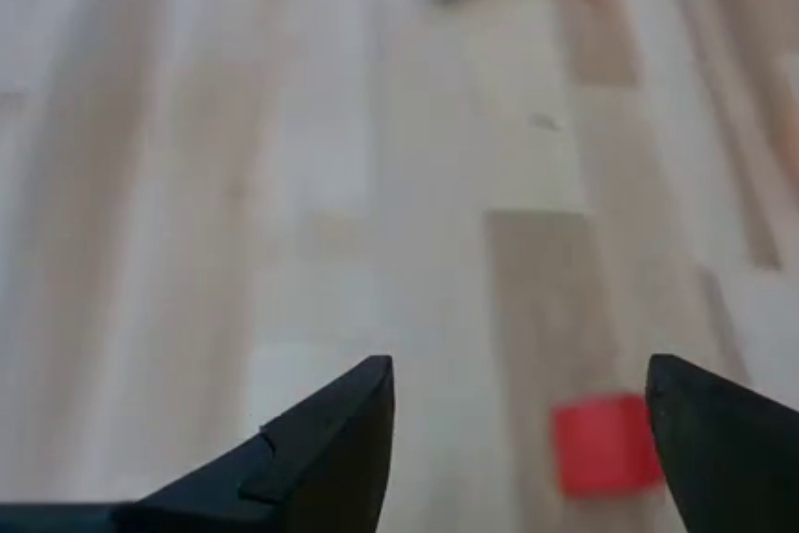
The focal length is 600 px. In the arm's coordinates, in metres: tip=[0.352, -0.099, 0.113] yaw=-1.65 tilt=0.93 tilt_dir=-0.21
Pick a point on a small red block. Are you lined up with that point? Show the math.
Small red block: pixel (609, 463)
Where the gripper would land, going straight down: (440, 507)
Offset right in the image ≈ 0.052 m
Offset up in the image ≈ 0.011 m
Image right, in the arm's axes = (cos(yaw), sin(yaw)) = (cos(-1.65), sin(-1.65)) = (-0.079, -0.997)
Image up, in the arm's axes = (-sin(yaw), cos(yaw)) = (0.997, -0.079)
Move = offset right × image right + offset up × image up = 0.052 × (-0.079, -0.997) + 0.011 × (0.997, -0.079) = (0.007, -0.053) m
New position = tip + move = (0.352, -0.099) + (0.007, -0.053) = (0.359, -0.152) m
Distance to move = √(0.007² + (-0.053)²) = 0.053 m
Lined up (within 0.02 m)? 0.053 ≥ 0.02, so no
